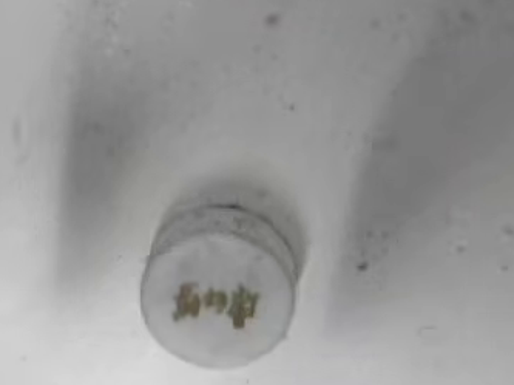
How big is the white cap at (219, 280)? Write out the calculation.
Physical size ≈ 2.9 cm
Edges: (219, 206), (219, 367)
Size in pixels = 367 − 206 = 161 px
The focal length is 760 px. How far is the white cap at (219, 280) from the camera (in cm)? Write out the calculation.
Distance from the camera = focal length × physical size ÷ size in pixels = 760 × 2.9 ÷ 161 = 13.7 cm
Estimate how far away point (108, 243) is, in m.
0.144
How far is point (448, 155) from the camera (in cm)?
12.5
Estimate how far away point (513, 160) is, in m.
0.124
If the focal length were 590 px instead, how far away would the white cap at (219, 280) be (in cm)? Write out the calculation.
Distance from the camera = focal length × physical size ÷ size in pixels = 590 × 2.9 ÷ 161 = 10.6 cm
